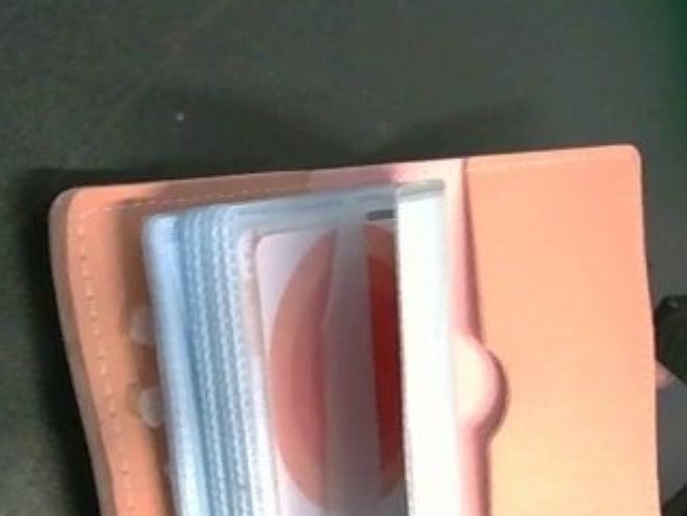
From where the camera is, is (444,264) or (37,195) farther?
(444,264)

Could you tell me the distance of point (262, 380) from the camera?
13.1 cm

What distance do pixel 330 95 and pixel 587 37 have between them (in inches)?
4.78

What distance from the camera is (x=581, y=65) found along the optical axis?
0.854ft

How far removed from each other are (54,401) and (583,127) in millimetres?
190

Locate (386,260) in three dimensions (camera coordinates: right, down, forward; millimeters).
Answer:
(8, 1, 159)

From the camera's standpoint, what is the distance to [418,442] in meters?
0.13

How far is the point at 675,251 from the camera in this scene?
0.32 m

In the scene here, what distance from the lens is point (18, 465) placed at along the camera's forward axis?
11.8cm

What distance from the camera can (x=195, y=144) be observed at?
5.77 inches

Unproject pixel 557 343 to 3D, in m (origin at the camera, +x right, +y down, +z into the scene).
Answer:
(0.049, 0.020, 0.196)

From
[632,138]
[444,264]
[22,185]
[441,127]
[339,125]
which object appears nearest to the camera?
[22,185]

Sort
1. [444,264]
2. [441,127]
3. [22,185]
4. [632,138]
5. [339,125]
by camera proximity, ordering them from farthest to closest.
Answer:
[632,138], [441,127], [339,125], [444,264], [22,185]

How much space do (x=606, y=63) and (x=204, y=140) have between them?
0.556 ft

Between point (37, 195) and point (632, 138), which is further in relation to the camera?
point (632, 138)

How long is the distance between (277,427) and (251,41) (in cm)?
7.1

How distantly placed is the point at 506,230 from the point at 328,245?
5.8 cm

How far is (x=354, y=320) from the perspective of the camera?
15.0 cm

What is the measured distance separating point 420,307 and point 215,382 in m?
0.04

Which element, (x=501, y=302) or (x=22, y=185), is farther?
(x=501, y=302)

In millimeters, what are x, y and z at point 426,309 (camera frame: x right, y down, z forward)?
(13, 9, 138)

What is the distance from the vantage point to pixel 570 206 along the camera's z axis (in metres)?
0.20

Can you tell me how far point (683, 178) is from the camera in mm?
327
